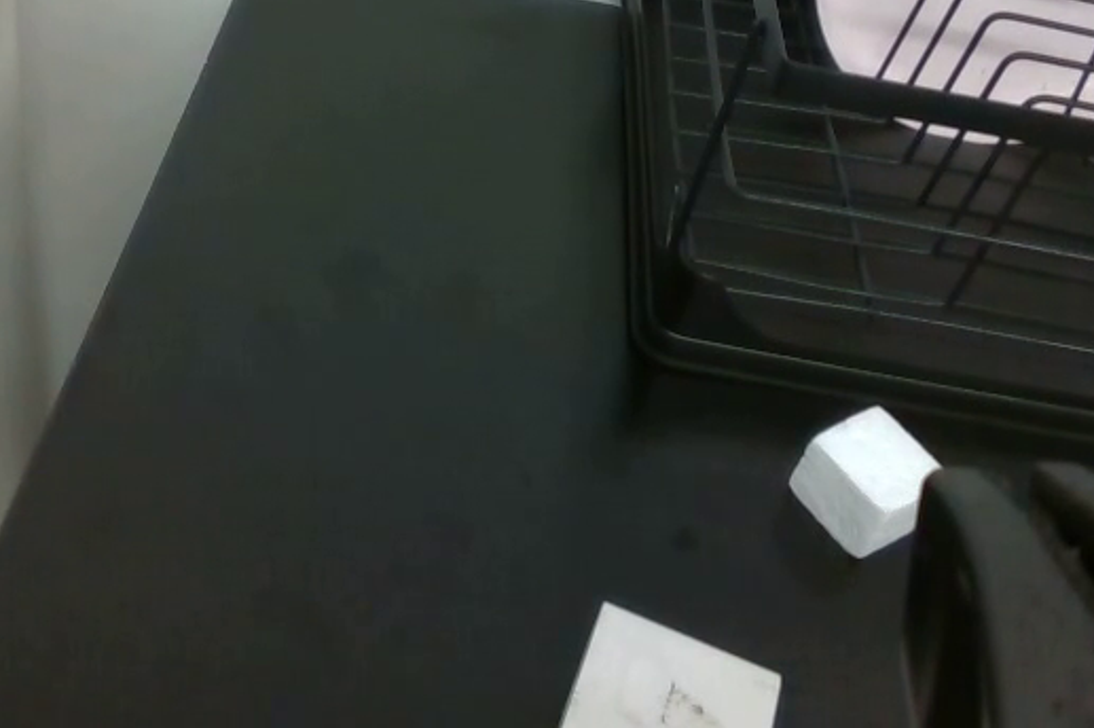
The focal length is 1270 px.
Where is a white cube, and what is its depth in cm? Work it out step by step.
Pixel: (860, 475)
Endpoints: (823, 524), (911, 436)
Apparent size = √((911 - 823)² + (524 - 436)²) = 124 px
Real size ≈ 4.2 cm
Depth = focal length × real size / apparent size = 1270 × 4.2 / 124 = 43.0 cm
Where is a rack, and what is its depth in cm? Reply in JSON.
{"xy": [879, 235], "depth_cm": 55.8}
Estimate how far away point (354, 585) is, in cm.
38.7
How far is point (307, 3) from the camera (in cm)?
64.2
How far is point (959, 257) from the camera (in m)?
0.527
